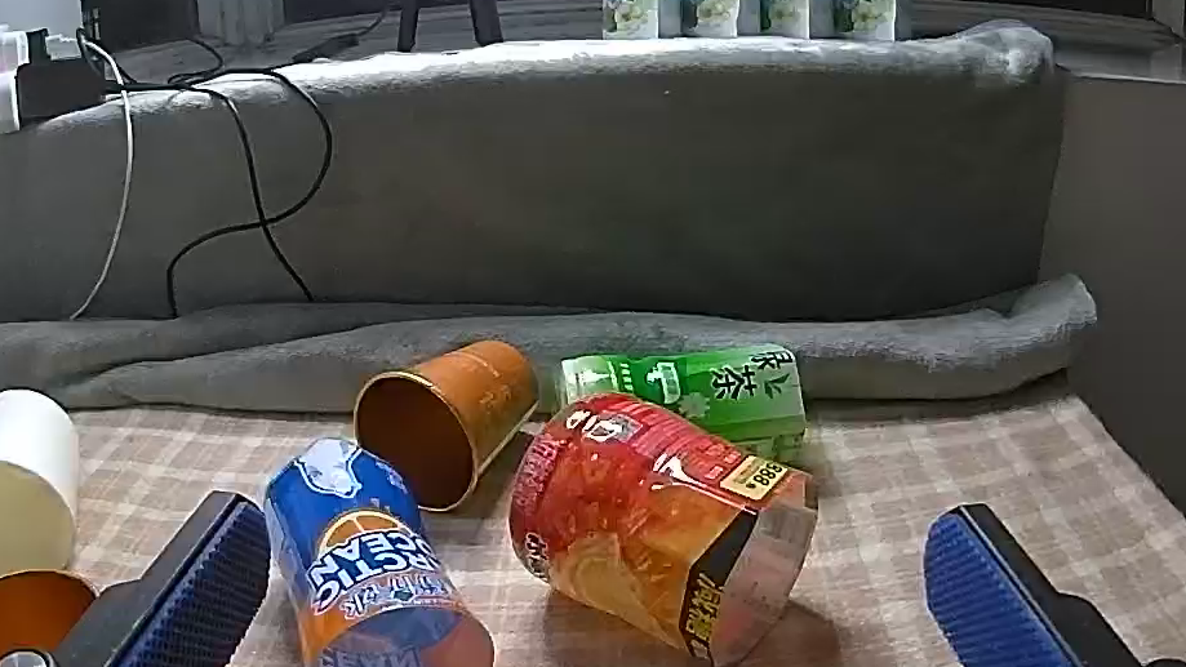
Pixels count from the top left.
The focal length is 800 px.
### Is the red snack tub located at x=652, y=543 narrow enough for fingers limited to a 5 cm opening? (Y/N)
N.

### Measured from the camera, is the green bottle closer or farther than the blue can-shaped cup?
Farther.

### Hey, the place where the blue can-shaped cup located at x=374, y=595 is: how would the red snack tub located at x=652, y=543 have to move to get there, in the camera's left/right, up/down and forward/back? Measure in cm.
Left by 8.9 cm, down by 1.2 cm, back by 2.2 cm.

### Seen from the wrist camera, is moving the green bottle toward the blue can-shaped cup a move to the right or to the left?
Left.

